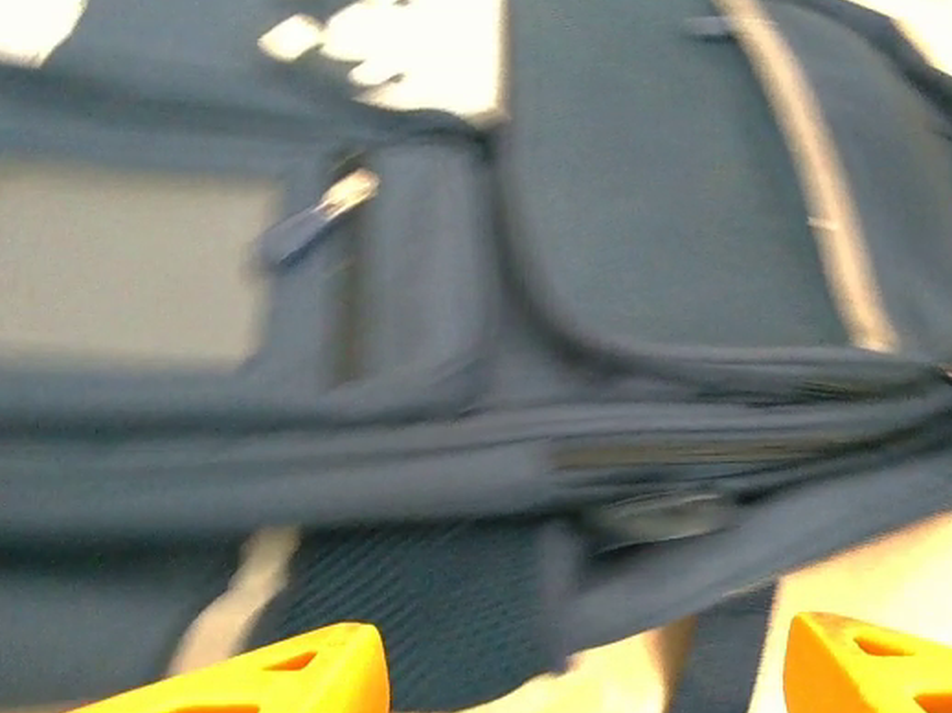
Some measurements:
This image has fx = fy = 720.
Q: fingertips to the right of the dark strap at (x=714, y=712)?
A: no
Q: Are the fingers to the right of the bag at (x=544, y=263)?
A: yes
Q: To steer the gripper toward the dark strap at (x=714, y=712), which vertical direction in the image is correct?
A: down
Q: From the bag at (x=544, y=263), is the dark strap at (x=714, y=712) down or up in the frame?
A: down
